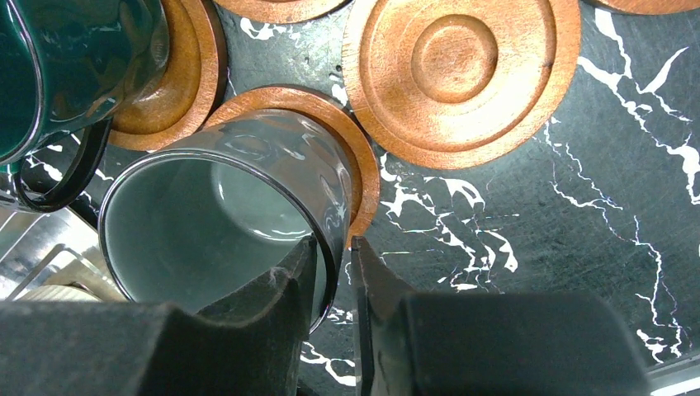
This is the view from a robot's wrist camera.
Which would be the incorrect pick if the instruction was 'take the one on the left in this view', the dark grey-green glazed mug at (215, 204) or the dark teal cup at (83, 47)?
the dark grey-green glazed mug
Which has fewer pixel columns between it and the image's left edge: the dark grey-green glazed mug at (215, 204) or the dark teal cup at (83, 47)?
the dark teal cup
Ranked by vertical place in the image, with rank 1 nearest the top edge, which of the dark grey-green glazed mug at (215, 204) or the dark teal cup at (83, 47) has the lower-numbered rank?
the dark teal cup
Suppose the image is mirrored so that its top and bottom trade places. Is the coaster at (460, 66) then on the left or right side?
right
